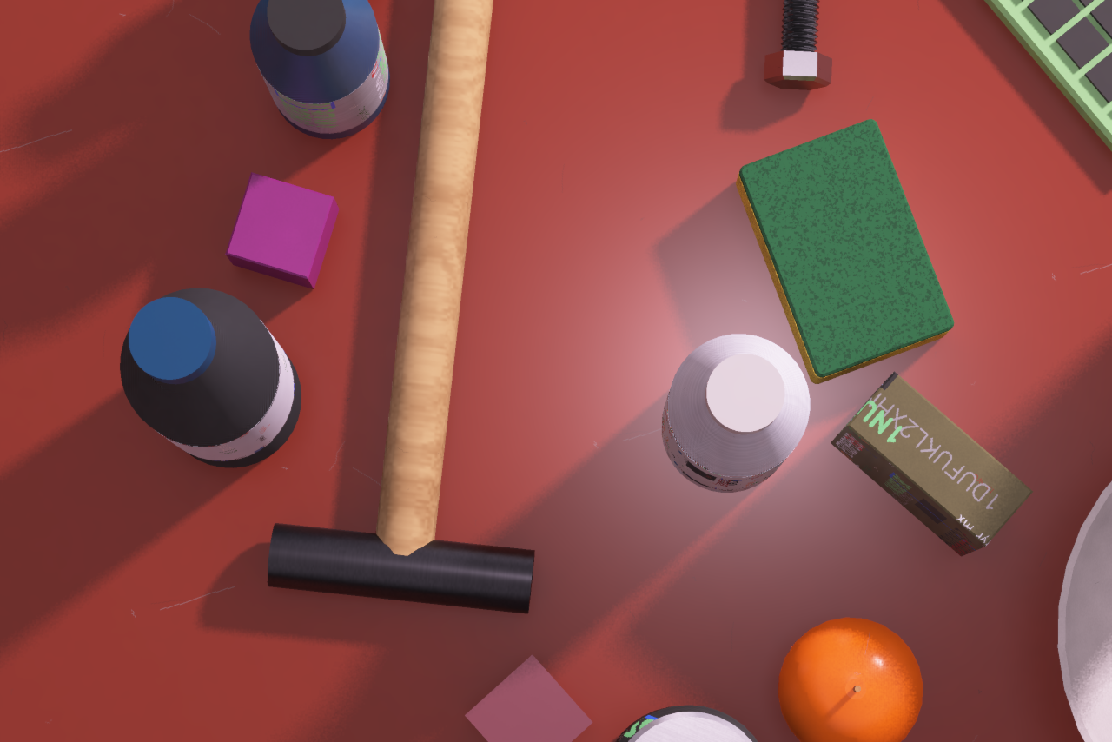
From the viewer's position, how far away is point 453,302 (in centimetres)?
146.0

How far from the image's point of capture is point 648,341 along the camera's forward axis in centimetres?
147.9

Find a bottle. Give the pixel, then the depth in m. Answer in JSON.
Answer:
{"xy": [734, 413], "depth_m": 1.320}

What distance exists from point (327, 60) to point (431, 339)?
0.144m

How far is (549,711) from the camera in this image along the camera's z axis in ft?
4.678

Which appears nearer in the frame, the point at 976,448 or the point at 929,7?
the point at 976,448

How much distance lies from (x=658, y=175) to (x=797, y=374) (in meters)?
0.158

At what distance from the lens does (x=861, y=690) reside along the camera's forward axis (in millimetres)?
1409

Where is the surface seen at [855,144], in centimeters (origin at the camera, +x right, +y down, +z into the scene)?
(12.6, -9.5, 145.2)

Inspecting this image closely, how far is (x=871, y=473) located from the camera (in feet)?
4.773

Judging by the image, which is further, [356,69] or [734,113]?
[734,113]

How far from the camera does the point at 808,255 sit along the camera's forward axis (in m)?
1.447

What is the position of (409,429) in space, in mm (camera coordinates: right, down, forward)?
(-61, 25, 1450)

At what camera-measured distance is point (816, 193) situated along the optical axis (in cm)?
145.0

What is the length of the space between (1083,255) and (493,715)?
321 millimetres

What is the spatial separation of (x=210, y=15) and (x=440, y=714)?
1.039 feet

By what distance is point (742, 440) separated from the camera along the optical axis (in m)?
1.342
